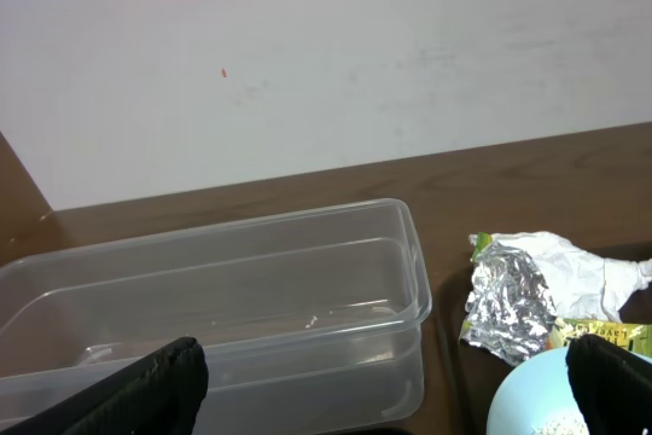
Which direction on screen, down or up, brings the white tissue located at column 592, row 282 to the bowl located at column 533, row 398? Down
Left or right: which lateral move takes the gripper away from the bowl located at column 533, row 398? Left
Determine whether the gripper fingers lie to the left or right of the white tissue located at column 592, row 282 in image coordinates. Left
